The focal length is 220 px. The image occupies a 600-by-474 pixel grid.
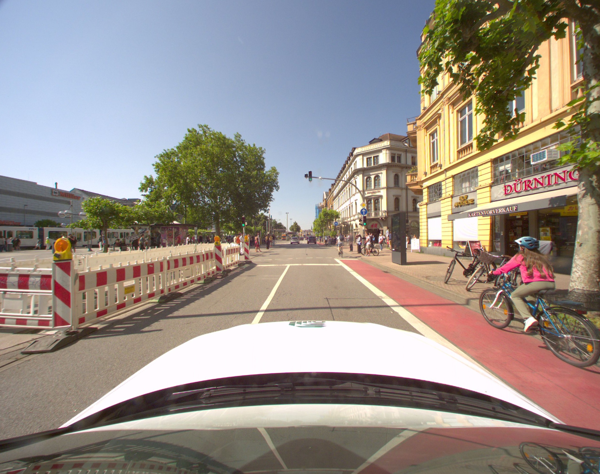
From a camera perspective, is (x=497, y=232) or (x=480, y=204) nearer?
(x=497, y=232)

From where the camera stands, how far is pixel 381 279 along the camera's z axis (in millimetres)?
7803

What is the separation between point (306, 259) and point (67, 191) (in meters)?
84.4

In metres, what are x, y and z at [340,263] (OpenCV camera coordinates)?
(2.00, 1.50, 12.47)

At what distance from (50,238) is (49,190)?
124ft

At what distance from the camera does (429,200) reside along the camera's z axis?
17091 mm

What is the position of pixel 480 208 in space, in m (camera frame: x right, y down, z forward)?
(7.80, -1.17, 9.91)

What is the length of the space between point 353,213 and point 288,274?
3589 cm

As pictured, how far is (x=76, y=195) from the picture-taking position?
66.2 meters

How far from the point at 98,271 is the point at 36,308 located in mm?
2582

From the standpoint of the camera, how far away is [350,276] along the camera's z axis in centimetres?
850

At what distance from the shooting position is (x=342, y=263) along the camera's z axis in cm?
1251

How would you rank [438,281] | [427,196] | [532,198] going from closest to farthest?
[438,281], [532,198], [427,196]

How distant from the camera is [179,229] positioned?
2452 centimetres

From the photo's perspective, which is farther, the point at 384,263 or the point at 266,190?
the point at 266,190

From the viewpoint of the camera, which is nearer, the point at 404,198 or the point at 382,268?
the point at 382,268

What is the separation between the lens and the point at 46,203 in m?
57.6

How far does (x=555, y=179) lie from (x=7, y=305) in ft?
50.3

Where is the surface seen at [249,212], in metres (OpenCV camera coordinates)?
(-8.86, -3.63, 36.18)

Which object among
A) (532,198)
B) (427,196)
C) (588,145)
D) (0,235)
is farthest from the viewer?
(0,235)

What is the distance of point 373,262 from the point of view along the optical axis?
1243 cm

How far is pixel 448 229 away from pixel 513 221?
4149 millimetres

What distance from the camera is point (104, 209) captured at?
19548 millimetres
